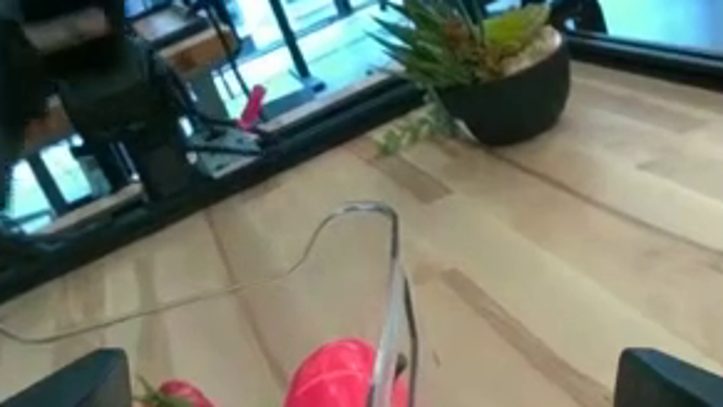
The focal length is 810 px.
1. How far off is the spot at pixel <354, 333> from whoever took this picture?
17.6 inches
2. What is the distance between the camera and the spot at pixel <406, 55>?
24.1 inches
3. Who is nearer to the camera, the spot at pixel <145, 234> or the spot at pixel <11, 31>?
the spot at pixel <11, 31>
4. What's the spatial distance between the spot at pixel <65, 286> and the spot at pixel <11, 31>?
16.3 inches
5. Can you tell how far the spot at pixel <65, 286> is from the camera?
26.8 inches
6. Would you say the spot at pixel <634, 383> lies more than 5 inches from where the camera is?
no
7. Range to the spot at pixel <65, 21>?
13.0 inches
